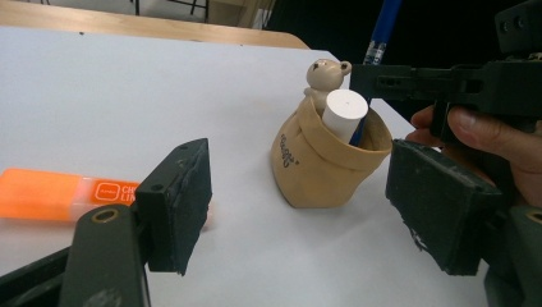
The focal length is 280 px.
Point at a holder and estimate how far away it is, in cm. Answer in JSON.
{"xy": [320, 166], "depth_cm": 19.6}
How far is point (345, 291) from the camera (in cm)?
19.3
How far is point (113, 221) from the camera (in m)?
0.062
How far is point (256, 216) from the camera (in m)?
0.210
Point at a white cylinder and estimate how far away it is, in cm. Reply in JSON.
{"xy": [345, 110], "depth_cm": 17.4}
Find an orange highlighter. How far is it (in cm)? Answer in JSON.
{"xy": [58, 195], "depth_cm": 15.1}
